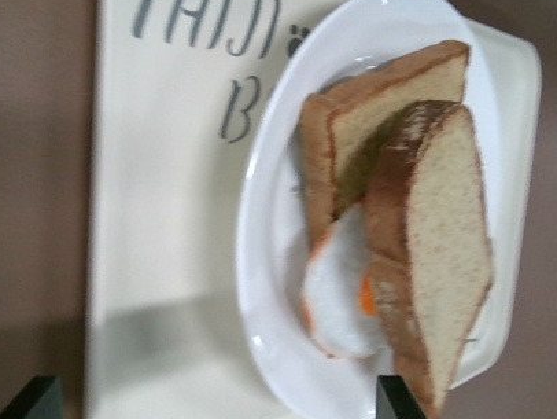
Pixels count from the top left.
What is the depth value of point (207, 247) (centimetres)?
23.6 centimetres
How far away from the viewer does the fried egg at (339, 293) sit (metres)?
0.261 metres
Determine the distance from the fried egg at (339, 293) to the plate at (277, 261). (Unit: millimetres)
34 millimetres
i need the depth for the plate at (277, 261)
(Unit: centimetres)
26.6 centimetres
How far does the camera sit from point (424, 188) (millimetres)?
228 millimetres
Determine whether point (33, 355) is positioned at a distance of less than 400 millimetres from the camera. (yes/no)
yes
